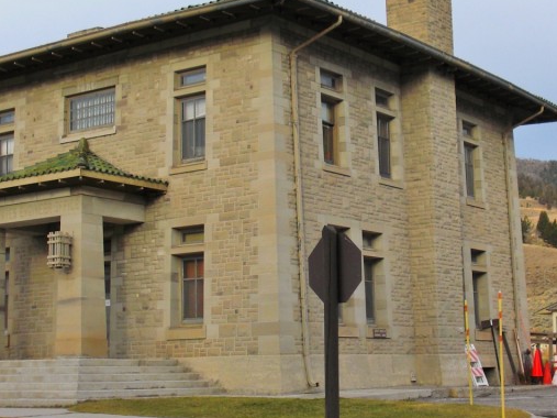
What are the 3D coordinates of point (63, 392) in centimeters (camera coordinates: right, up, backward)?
(-427, -363, -2017)

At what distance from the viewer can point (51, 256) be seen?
75.2 ft

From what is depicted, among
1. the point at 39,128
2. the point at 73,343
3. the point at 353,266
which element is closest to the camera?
the point at 353,266

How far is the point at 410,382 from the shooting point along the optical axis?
26.2 metres

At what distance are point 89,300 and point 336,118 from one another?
773 centimetres

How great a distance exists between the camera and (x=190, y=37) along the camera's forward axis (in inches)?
989

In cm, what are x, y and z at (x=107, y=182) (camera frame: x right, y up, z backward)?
(-398, 62, -2362)

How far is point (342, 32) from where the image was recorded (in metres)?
25.5

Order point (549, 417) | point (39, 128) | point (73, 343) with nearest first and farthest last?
point (549, 417) → point (73, 343) → point (39, 128)

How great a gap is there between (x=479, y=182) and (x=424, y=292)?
552 cm

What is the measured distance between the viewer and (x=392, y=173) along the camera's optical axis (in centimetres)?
2735

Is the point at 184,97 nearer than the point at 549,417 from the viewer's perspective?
No

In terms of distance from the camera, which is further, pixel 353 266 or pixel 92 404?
pixel 92 404

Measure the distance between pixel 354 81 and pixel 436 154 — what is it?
3.12 m

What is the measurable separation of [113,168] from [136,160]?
1008 millimetres

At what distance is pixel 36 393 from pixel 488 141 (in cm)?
1710

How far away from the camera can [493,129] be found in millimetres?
32284

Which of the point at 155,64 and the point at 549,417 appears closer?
the point at 549,417

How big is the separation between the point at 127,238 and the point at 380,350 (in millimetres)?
6937

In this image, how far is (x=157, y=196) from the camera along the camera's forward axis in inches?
983

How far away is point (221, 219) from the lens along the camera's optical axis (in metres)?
23.7

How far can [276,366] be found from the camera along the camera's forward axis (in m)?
22.1

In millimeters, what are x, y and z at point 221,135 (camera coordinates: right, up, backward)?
(-1358, 1738, -24179)
